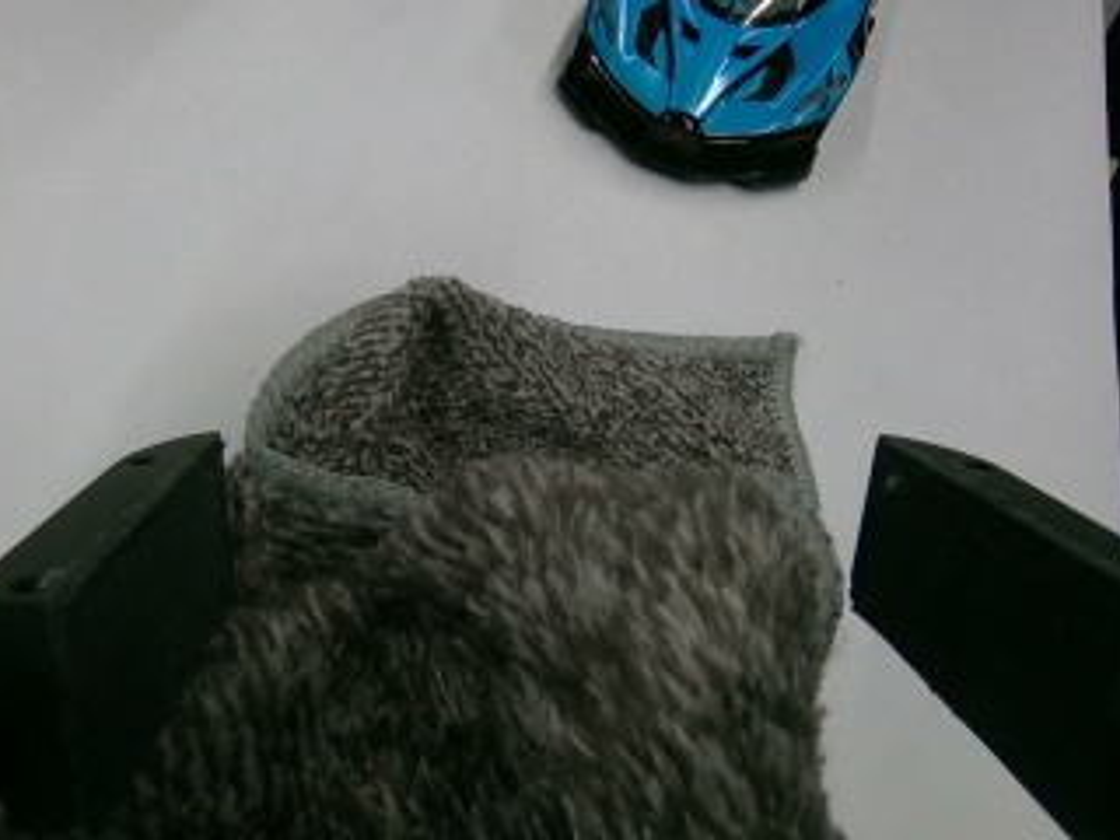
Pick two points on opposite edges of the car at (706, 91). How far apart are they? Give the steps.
Real size ≈ 6.6 cm
Opposite edges: (565, 91), (845, 91)
Size in pixels = 845 - 565 = 280 px
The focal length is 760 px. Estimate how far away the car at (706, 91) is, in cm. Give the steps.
Distance = focal length × real size / size in pixels = 760 × 6.6 / 280 = 17.9 cm
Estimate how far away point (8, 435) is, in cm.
14.6
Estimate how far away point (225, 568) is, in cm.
9.2
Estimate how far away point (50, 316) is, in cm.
15.8
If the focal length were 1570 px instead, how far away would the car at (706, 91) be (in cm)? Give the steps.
Distance = focal length × real size / size in pixels = 1570 × 6.6 / 280 = 37.0 cm
